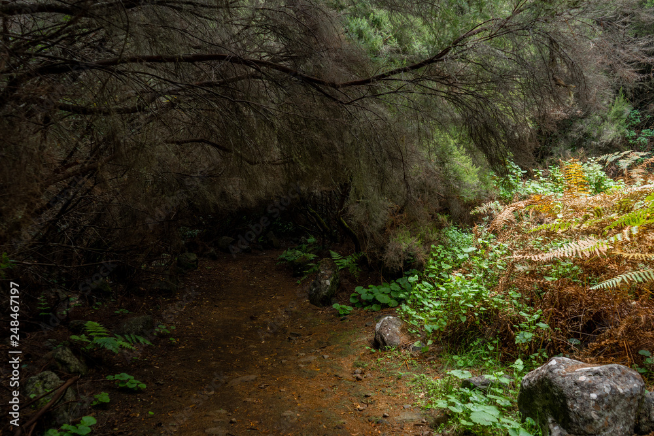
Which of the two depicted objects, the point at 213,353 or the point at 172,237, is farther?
the point at 172,237

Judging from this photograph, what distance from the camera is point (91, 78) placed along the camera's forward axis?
260 cm

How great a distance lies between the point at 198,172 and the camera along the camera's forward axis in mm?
5914

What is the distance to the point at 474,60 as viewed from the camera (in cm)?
314

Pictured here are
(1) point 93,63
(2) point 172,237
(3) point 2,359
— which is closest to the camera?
(1) point 93,63

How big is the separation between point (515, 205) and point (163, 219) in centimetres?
614

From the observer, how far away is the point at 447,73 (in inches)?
128

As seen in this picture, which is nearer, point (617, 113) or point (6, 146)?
point (6, 146)

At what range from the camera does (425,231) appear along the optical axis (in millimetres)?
6414

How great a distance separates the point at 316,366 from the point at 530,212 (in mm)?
4068

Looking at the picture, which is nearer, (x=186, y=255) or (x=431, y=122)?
(x=431, y=122)

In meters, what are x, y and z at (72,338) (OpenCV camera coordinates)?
(-3.07, 1.46, 4.37)

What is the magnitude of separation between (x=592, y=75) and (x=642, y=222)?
1636 mm

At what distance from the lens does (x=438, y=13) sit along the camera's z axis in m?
3.34

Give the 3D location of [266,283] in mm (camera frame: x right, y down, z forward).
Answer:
(-1545, 1670, 9266)

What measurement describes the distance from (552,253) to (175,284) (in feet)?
24.3

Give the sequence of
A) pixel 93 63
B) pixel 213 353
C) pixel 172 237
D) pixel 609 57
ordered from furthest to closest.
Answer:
pixel 172 237, pixel 213 353, pixel 609 57, pixel 93 63

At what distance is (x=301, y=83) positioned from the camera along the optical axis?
10.6ft

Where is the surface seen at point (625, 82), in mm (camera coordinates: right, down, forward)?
(2582, -1171, 3139)

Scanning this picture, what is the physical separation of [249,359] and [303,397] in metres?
1.54

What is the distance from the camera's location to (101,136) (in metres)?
3.00

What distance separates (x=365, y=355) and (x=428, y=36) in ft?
12.7

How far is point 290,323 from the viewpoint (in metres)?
6.72
